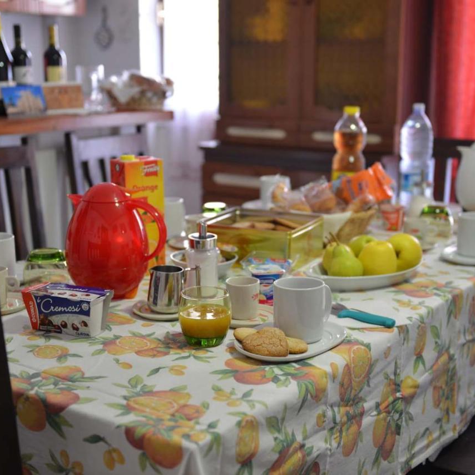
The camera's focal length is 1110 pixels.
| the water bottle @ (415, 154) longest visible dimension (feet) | 1 |
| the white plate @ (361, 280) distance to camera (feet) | 7 |
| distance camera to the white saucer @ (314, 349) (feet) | 6 |
